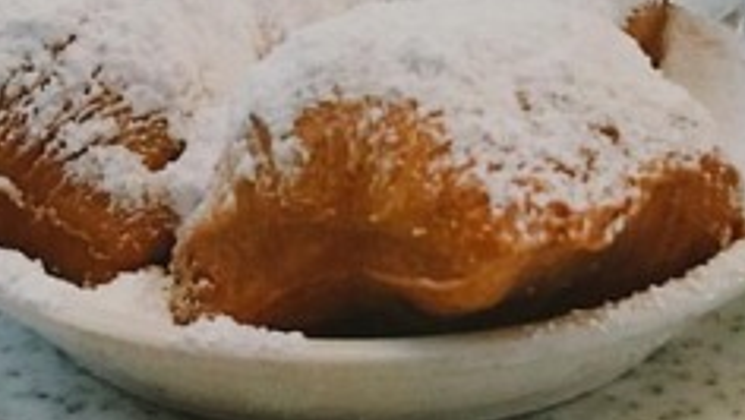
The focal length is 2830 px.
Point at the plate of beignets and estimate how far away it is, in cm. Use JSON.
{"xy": [333, 137], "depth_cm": 44.6}
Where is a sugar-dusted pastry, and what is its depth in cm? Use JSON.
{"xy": [456, 172], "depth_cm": 43.7}
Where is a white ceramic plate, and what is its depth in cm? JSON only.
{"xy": [430, 364], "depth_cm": 44.0}
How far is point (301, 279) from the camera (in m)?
0.448
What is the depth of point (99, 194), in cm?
46.8
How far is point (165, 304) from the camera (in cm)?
45.9
